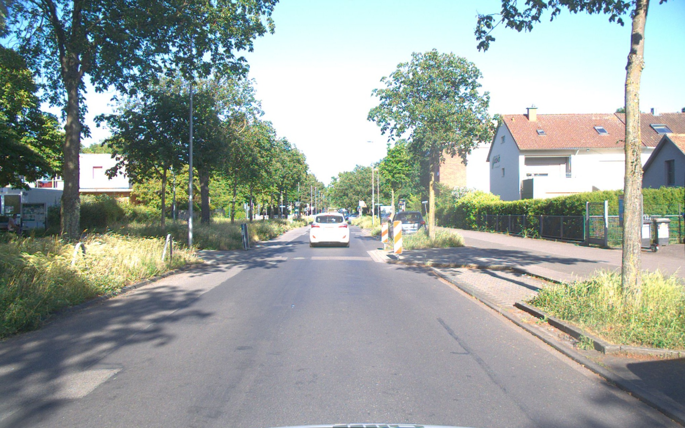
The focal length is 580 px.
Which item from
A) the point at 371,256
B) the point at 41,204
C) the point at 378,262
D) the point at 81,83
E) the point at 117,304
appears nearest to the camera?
the point at 117,304

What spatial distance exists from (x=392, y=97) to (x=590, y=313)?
743 inches

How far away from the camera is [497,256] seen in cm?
1803

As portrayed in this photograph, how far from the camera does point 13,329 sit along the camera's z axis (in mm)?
7416

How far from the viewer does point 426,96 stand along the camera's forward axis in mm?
26707

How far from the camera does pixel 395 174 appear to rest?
4090 cm

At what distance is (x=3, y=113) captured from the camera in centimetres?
2532

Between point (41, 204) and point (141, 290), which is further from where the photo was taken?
point (41, 204)

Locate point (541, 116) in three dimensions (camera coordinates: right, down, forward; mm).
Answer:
(16555, -7639, 49232)

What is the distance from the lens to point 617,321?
7.45 m

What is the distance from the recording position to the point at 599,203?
880 inches

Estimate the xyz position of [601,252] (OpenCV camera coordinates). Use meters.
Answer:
(7.98, 1.26, 18.13)

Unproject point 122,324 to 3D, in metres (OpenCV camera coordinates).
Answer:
(-3.23, 1.55, 8.24)

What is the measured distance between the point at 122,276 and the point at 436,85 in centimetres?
1803

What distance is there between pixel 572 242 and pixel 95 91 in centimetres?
1792

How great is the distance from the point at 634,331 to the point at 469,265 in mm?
9451

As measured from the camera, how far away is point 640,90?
26.0ft

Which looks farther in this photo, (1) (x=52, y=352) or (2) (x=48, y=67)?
(2) (x=48, y=67)

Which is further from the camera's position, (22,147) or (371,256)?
(22,147)

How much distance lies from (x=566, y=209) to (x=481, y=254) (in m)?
7.57

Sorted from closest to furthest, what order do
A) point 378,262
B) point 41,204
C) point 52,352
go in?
1. point 52,352
2. point 378,262
3. point 41,204

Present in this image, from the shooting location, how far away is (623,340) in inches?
262

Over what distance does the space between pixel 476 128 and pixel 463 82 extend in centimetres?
270
